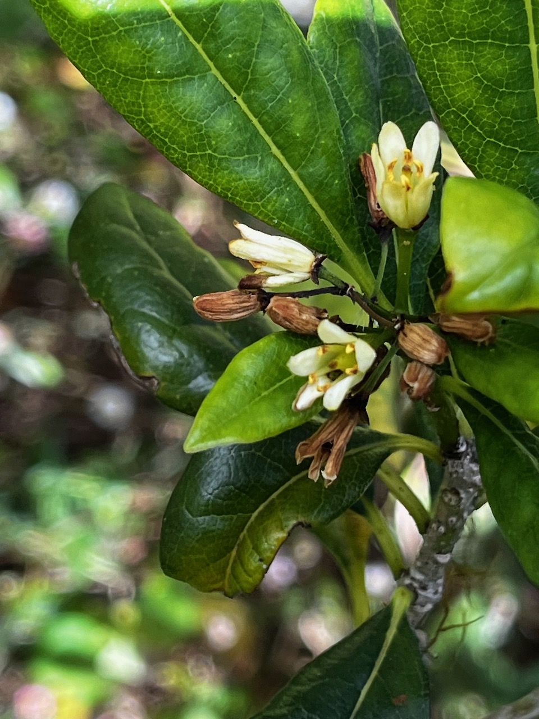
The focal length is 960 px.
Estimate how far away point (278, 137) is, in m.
0.107
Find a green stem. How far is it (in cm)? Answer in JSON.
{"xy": [404, 267], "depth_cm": 10.2}
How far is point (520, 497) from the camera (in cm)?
10.3
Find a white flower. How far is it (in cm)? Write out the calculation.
Position in the image: (405, 173)
Edges: (397, 126), (404, 228)
Apparent size = √((404 - 397)² + (228 - 126)²) = 102 px
Actual size ≈ 1.1 cm
Distance from the camera = focal length × actual size / apparent size = 960 × 1.1 / 102 = 10.4 cm
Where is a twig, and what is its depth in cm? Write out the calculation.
Position in the image: (444, 532)
Edges: (412, 626), (473, 441)
Apparent size = √((473 - 412)² + (626 - 441)²) = 195 px
Actual size ≈ 2.7 cm
Distance from the camera = focal length × actual size / apparent size = 960 × 2.7 / 195 = 13.3 cm
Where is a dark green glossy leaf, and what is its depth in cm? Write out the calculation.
Position in the image: (258, 506)
Edges: (161, 556), (407, 435)
Apparent size = √((407 - 161)² + (556 - 435)²) = 274 px
Actual size ≈ 3.6 cm
Distance from the camera = focal length × actual size / apparent size = 960 × 3.6 / 274 = 12.6 cm
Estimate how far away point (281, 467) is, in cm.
12.7
